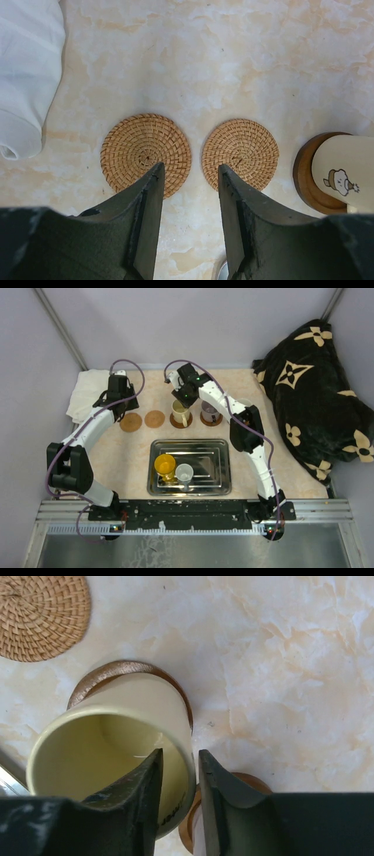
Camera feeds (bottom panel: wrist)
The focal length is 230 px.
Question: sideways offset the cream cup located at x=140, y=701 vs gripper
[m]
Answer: From here, 0.020 m left.

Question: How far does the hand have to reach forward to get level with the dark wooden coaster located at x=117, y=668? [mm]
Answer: 72 mm along the approach axis.

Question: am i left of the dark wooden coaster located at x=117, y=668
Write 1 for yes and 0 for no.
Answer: 0

